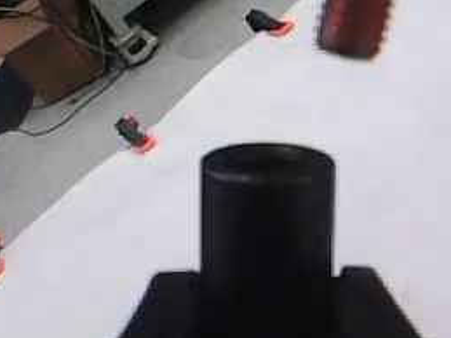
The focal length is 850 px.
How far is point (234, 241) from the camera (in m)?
0.11
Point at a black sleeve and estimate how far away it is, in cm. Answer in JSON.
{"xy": [267, 248], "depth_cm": 10.7}
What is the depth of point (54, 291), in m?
0.63
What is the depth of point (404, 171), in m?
0.55
